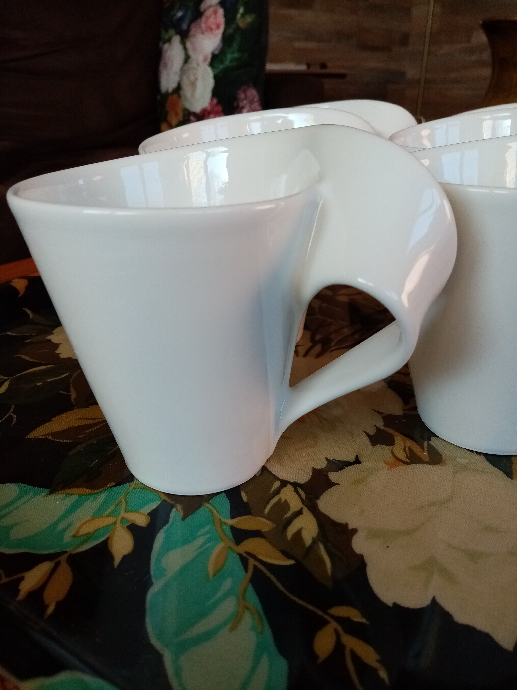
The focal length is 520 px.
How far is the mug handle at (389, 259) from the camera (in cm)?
16.2
